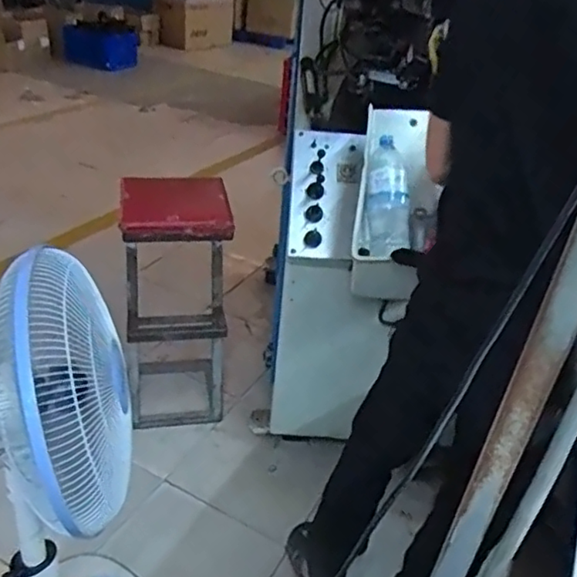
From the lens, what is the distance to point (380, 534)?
153.7 cm

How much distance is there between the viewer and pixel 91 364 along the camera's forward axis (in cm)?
82.8

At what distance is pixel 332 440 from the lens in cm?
177.2

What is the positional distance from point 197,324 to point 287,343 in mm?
295

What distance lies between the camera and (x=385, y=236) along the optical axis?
1327mm

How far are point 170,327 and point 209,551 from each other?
61.2 centimetres

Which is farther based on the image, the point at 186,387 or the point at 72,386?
the point at 186,387

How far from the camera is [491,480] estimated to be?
56.3 cm

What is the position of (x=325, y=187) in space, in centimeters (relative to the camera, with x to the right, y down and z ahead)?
(8.8, -23.7, 140.3)

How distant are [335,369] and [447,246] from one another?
0.72m

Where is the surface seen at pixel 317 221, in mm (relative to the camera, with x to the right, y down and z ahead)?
(67, -157, 1388)

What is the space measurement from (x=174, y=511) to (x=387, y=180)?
1059 millimetres

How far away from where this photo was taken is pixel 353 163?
146.0 centimetres

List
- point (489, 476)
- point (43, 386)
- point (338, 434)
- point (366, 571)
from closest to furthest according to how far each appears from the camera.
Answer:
point (489, 476) < point (43, 386) < point (366, 571) < point (338, 434)

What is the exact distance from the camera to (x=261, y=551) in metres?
1.55

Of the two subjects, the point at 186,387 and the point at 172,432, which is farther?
the point at 186,387

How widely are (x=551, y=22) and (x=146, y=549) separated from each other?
1.44m

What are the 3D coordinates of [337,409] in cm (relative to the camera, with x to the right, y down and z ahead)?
(13.9, 34.6, 169.7)

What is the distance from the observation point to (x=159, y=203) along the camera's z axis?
160.9 centimetres

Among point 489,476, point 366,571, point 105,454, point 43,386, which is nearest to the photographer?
point 489,476

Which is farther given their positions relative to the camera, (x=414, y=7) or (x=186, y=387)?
(x=186, y=387)

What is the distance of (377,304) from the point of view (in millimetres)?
1470

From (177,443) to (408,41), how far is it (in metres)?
1.29
